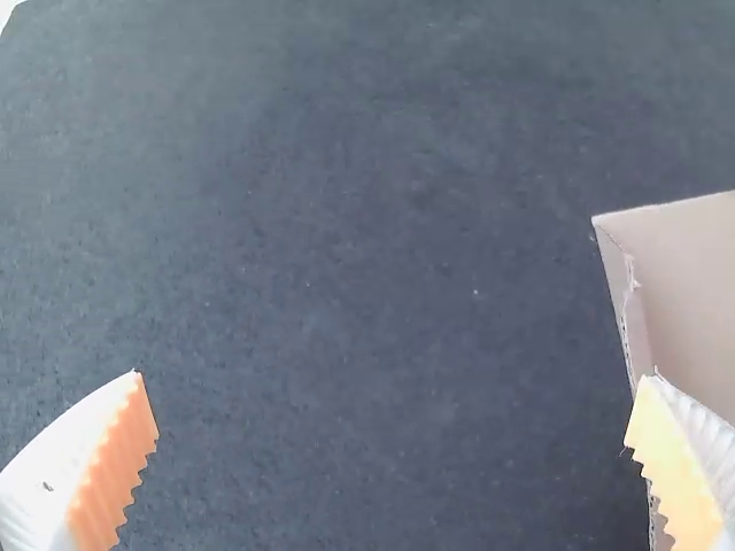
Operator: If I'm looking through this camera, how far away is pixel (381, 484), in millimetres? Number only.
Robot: 295
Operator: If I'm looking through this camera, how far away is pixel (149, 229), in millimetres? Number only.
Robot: 370
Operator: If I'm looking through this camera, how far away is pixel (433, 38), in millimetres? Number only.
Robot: 460
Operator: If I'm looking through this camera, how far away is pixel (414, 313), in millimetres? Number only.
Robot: 341
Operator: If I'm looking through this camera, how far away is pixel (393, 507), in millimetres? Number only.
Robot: 289
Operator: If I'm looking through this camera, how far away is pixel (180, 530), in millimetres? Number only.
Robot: 280
